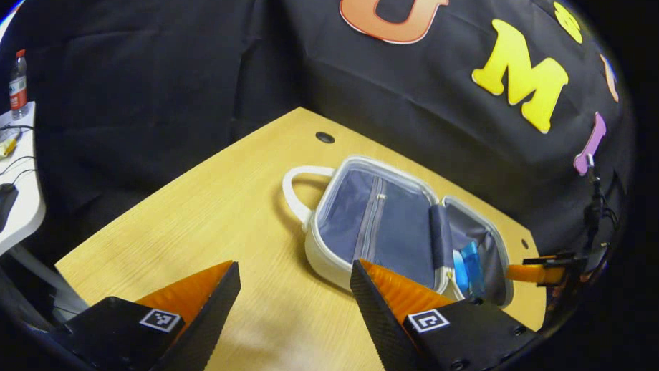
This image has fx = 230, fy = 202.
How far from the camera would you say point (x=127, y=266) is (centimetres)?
Point (x=127, y=266) sits 15.4 cm from the camera.

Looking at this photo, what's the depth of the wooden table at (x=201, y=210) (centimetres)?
The wooden table at (x=201, y=210) has a depth from the camera of 25.6 cm.

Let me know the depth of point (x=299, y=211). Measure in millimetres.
The range from the camera to point (x=299, y=211) is 276 mm.

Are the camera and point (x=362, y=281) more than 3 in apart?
Yes

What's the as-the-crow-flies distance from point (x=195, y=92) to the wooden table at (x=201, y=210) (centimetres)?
The actual distance between point (x=195, y=92) and the wooden table at (x=201, y=210) is close to 44.9 cm.

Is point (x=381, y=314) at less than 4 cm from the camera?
No

